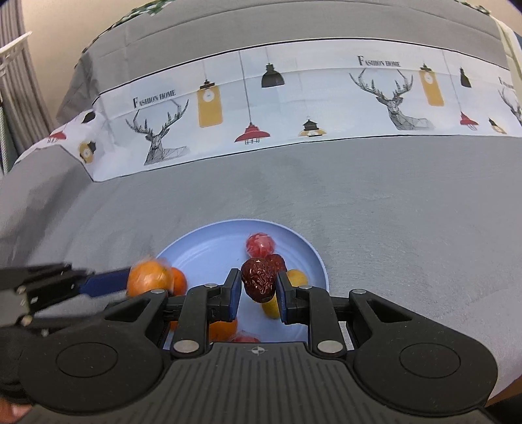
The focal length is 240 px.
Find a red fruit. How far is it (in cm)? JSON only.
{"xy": [260, 243], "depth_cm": 25.9}
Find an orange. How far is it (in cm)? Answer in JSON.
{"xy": [147, 276], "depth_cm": 16.9}
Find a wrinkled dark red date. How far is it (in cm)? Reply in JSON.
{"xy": [256, 271], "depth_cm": 13.9}
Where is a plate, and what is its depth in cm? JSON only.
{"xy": [205, 253], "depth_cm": 29.3}
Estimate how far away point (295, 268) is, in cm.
25.2
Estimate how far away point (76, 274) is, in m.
0.146
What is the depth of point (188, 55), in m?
0.526
